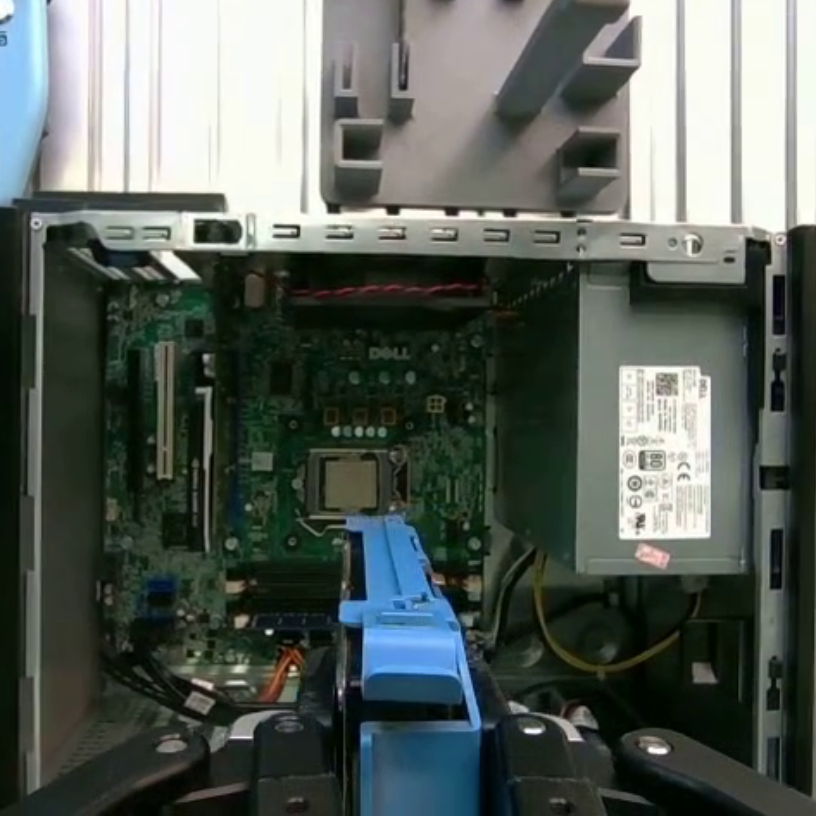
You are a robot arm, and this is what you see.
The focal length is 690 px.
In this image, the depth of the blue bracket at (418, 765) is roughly 12.1 cm.
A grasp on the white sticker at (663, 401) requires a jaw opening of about 4.1 cm.
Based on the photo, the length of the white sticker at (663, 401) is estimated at 7.7 cm.
